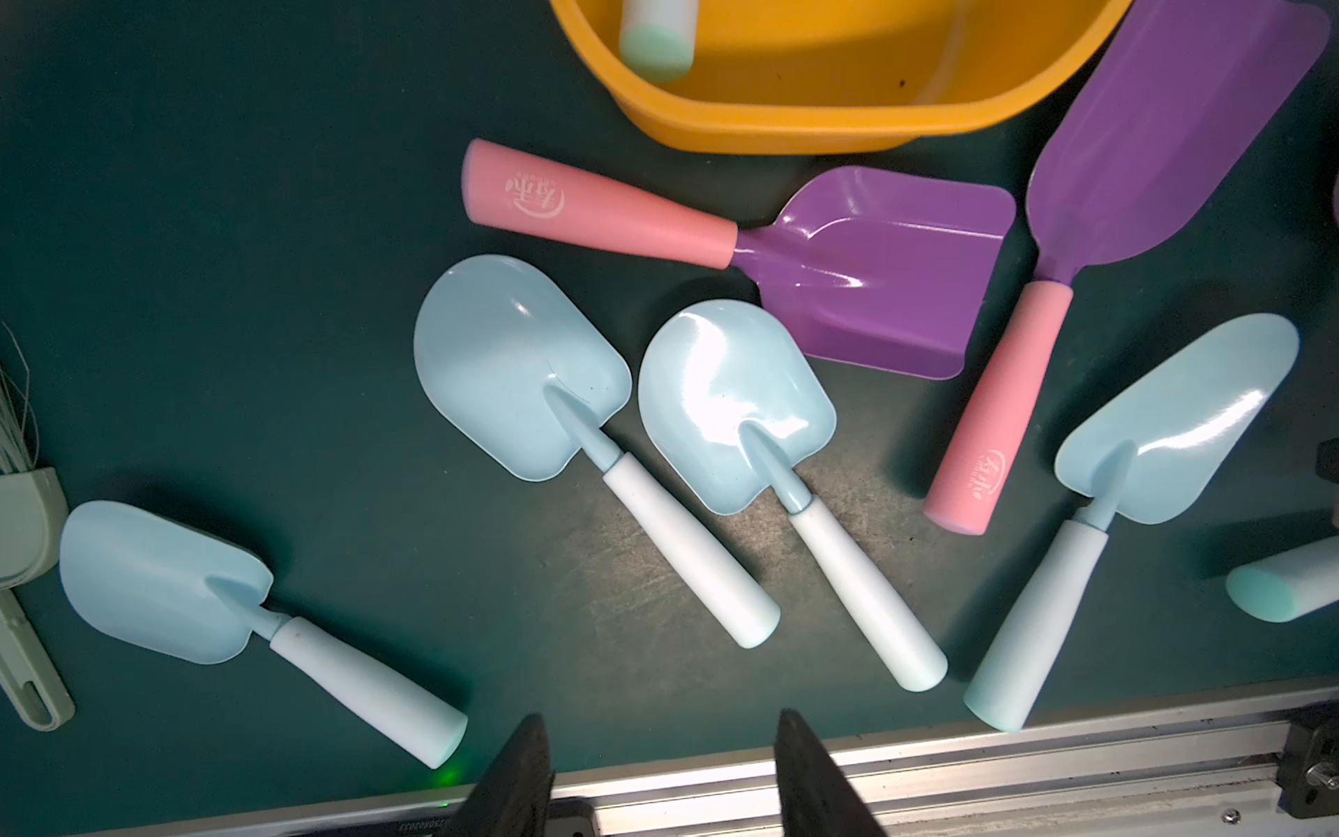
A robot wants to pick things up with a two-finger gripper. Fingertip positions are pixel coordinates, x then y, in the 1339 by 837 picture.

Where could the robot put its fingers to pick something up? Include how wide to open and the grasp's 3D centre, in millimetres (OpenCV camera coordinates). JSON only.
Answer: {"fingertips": [[766, 525], [833, 474]], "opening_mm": 40, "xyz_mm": [66, 28, 228]}

